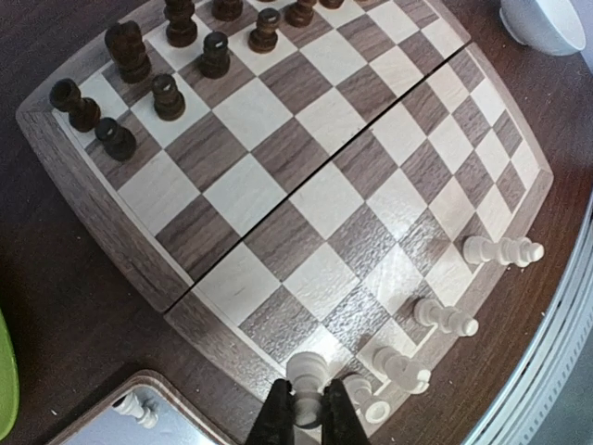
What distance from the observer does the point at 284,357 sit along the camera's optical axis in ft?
0.498

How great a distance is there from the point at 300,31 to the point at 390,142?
0.275 ft

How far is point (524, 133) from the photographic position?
8.21 inches

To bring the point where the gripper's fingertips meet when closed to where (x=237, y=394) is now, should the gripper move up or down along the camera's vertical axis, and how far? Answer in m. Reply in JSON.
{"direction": "down", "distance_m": 0.046}

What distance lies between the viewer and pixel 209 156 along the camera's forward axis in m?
0.143

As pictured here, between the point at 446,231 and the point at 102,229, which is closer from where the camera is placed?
the point at 102,229

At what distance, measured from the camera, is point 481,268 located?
0.190 m

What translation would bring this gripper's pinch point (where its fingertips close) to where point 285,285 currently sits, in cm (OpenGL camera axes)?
(-1.0, 2.6, -5.9)

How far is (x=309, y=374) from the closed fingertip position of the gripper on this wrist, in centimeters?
1.0

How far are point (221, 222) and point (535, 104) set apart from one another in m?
0.334

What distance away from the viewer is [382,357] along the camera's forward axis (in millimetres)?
162

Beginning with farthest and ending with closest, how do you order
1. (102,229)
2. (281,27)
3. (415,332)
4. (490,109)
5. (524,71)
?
(524,71), (490,109), (415,332), (281,27), (102,229)

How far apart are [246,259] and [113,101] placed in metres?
0.107

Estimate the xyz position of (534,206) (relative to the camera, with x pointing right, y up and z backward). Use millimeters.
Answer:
(190, 21, -210)

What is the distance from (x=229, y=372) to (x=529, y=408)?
0.326 metres

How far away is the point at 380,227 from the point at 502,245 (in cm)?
7.4

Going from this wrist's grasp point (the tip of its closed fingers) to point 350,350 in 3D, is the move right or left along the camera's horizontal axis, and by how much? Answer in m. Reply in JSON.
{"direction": "right", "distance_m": 0.024}

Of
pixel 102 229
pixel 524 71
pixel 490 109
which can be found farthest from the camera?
pixel 524 71

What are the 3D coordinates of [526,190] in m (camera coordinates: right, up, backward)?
(0.179, 0.033, -0.207)

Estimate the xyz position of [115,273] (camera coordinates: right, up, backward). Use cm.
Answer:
(-10.6, -2.3, -15.2)

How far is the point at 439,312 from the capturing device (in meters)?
0.155

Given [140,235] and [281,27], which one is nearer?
[140,235]

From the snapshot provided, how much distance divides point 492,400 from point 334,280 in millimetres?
223

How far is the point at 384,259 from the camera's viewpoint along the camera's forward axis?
6.60 inches

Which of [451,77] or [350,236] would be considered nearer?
[350,236]

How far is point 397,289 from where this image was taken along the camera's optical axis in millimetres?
170

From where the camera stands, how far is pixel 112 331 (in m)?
0.150
